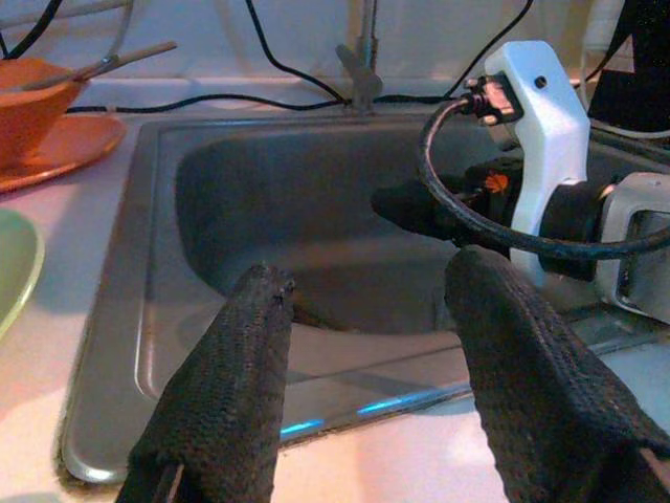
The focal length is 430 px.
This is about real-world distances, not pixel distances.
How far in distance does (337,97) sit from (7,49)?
1.112ft

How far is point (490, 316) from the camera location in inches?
3.22

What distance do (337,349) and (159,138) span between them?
1.057 feet

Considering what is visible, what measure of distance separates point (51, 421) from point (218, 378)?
115 mm

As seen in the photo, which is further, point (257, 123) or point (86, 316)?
point (257, 123)

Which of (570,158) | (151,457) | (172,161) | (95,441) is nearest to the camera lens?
(151,457)

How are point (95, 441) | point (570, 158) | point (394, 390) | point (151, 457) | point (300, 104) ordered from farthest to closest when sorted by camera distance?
point (300, 104) → point (570, 158) → point (394, 390) → point (95, 441) → point (151, 457)

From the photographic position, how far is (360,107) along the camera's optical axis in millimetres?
519

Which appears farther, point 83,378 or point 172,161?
point 172,161

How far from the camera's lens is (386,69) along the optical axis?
0.575 meters

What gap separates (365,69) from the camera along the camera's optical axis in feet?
1.545

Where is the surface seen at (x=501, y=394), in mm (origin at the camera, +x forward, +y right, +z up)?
(74, 28, -24)

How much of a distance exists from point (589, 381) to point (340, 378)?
111 millimetres

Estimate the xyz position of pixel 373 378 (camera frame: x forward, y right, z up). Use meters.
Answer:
(0.164, 0.013, -0.047)

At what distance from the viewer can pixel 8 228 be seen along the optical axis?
0.207 meters

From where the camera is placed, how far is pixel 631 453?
54mm

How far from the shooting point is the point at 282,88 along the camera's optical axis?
0.523 metres

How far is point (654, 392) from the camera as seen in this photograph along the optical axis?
0.174m

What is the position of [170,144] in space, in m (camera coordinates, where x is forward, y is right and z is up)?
(0.397, -0.159, 0.104)

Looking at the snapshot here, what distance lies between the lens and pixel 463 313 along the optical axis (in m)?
0.096

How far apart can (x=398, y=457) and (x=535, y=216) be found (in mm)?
116

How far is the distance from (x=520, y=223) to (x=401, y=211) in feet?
0.231

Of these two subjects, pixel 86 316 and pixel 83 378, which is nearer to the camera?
pixel 83 378
